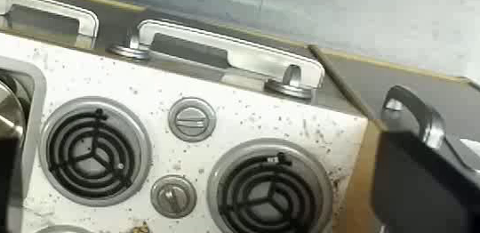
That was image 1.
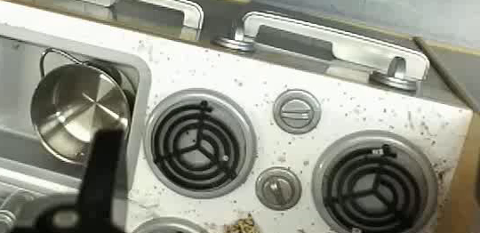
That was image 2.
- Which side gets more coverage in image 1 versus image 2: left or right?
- Right.
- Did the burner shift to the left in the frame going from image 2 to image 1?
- Yes.
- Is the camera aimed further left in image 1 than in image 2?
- No.
